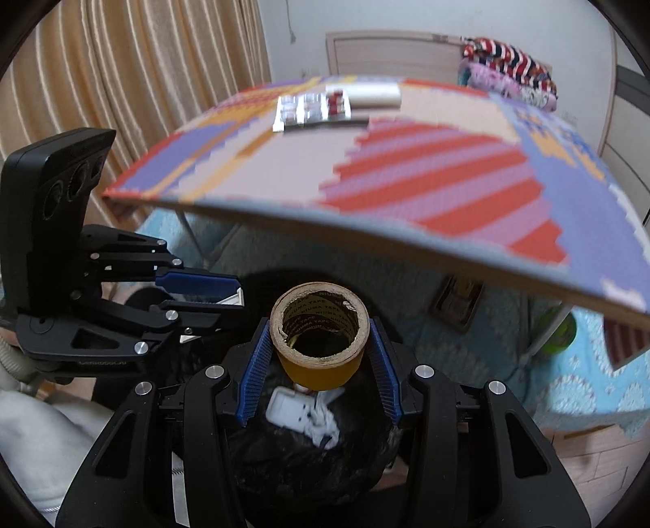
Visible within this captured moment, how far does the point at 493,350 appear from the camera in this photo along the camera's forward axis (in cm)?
32.0

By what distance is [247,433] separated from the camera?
26.2cm

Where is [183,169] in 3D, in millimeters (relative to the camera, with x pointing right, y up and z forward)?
(-170, 115, 251)

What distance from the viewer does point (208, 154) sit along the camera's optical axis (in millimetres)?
263

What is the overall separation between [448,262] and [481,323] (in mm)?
314

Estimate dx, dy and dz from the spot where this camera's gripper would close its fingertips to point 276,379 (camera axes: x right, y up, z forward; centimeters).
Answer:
(-7.3, -13.4, 21.4)

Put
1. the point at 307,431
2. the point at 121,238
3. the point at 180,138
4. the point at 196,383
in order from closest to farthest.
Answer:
the point at 196,383 → the point at 121,238 → the point at 307,431 → the point at 180,138

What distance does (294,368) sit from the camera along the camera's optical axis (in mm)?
104

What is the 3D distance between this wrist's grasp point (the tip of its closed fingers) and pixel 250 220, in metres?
0.096

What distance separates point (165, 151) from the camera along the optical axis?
32.7cm

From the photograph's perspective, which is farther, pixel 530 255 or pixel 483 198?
pixel 483 198

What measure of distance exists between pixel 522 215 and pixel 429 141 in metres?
0.119

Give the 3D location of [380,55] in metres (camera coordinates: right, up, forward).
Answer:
(0.433, 1.629, 1.387)

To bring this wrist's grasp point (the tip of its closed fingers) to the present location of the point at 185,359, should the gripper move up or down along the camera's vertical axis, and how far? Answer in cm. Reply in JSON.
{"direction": "down", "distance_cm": 6.3}

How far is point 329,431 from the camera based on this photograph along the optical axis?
0.276 meters

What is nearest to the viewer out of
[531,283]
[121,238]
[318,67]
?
[531,283]

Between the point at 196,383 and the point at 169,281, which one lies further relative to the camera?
the point at 169,281

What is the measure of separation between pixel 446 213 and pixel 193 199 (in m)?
0.197

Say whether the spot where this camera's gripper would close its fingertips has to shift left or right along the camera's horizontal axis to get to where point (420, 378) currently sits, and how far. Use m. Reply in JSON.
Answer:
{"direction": "right", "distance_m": 0.031}

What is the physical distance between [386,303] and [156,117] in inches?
61.45

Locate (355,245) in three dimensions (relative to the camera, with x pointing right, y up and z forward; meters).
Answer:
(0.018, 0.012, 0.145)

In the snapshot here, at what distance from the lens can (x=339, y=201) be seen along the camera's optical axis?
159mm

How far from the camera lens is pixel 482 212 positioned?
0.137 meters

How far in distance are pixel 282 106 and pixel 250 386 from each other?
313mm

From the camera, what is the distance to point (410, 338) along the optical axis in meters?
0.361

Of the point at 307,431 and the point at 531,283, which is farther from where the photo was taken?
the point at 307,431

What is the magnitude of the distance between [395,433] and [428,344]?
0.722 feet
